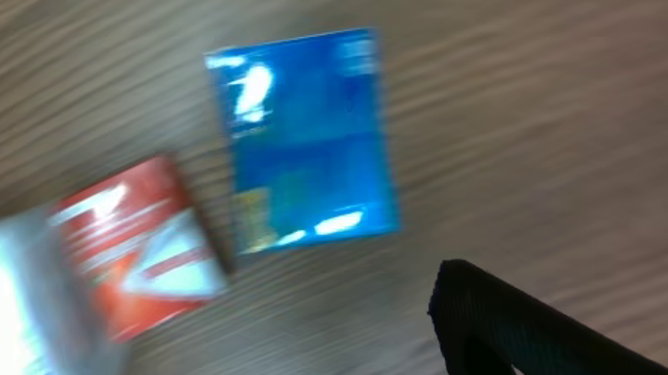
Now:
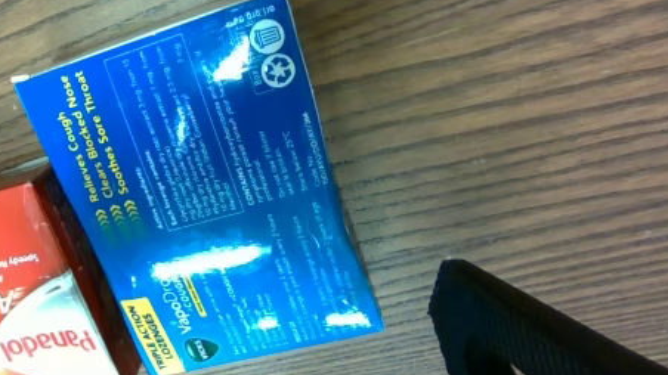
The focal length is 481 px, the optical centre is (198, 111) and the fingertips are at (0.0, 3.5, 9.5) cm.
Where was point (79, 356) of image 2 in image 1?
[195, 269]
